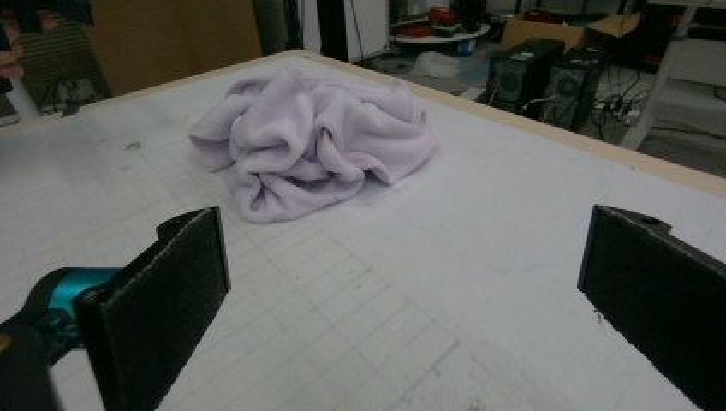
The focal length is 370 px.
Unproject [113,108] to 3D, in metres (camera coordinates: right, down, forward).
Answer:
(-0.370, -0.143, 0.550)

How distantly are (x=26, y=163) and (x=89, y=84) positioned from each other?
6.796 ft

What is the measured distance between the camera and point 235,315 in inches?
9.37

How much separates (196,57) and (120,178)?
5.700 ft

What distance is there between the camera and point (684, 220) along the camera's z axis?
28.6cm

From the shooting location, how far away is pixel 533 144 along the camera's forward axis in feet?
1.288

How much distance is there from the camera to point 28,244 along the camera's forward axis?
1.012ft

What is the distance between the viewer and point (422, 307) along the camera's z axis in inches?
9.27

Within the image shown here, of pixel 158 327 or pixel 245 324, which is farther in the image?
pixel 245 324

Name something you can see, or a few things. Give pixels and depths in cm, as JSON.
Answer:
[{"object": "towel", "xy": [309, 136], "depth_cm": 30.7}]

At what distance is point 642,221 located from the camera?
0.259 feet

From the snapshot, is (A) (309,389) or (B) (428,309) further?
(B) (428,309)

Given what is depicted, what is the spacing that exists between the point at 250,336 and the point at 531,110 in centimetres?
181.3

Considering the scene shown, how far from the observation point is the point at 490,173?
35.2 cm

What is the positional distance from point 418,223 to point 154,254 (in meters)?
0.247

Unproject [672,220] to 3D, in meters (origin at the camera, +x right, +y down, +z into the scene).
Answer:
(0.241, 0.012, 0.287)

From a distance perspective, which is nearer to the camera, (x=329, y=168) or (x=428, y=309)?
(x=428, y=309)

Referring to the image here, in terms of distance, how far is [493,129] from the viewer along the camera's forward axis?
16.77 inches
